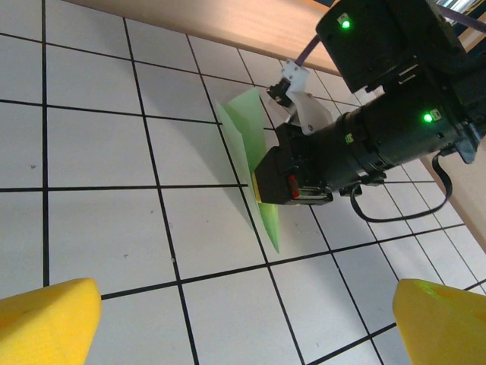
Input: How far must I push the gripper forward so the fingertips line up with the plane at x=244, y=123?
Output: 30.1cm
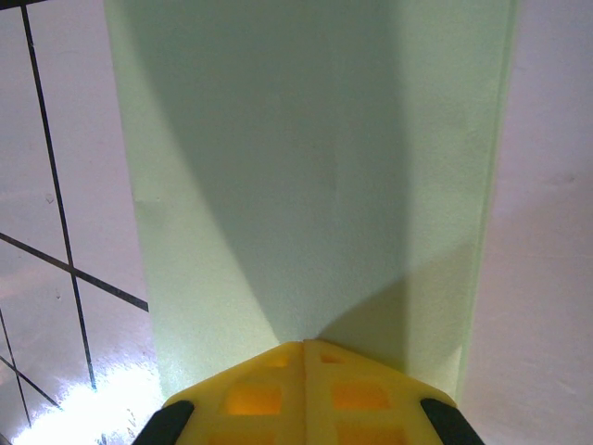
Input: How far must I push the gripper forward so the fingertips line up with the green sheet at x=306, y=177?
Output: 0.9cm
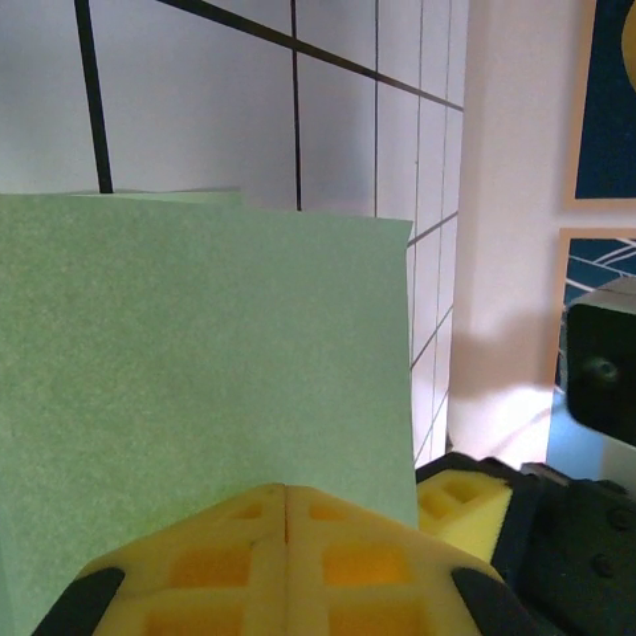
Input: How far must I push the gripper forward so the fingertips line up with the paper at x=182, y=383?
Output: 1.1cm
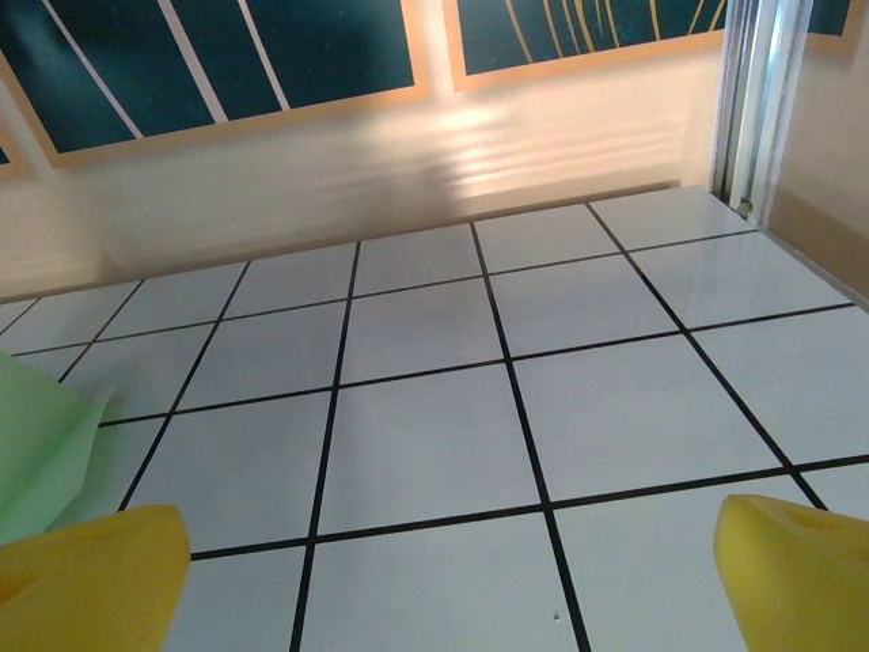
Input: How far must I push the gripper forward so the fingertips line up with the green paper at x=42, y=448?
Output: 16.3cm
